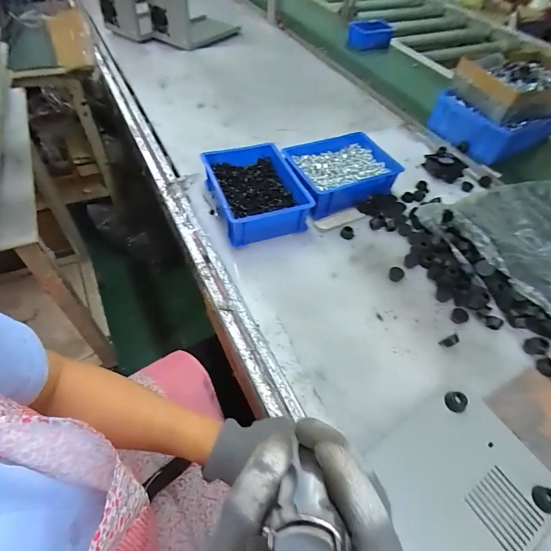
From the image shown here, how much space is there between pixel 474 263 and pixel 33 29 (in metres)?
1.417

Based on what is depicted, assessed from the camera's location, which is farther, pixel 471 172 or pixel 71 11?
pixel 71 11

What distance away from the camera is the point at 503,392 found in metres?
0.438

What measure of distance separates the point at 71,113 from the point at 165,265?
0.657 m

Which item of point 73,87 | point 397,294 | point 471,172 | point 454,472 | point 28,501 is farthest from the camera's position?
point 73,87

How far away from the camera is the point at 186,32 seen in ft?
3.038

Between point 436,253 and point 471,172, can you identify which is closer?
point 436,253

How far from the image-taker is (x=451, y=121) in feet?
2.677

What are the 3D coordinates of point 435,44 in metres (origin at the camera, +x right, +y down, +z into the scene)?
(0.662, -0.952, 1.381)

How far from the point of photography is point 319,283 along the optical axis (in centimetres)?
52.6

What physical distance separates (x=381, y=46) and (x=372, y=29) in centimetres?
12.8

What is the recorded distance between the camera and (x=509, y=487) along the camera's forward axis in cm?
36.0

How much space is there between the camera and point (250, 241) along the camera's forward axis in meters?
0.573

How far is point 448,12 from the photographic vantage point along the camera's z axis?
159.7cm

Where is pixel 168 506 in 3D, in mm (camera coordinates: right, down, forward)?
(-135, 292, 422)

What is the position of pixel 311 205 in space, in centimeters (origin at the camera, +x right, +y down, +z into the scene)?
(5.9, -11.6, 54.9)

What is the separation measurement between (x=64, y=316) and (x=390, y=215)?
76.8 centimetres

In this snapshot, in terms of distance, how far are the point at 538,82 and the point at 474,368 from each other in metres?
0.711

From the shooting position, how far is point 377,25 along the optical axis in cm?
119.4

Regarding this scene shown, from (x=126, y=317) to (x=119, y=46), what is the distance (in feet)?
3.028

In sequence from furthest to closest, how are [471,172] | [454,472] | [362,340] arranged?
[471,172] → [362,340] → [454,472]

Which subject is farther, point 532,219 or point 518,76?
point 518,76

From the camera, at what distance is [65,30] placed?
1.024 metres
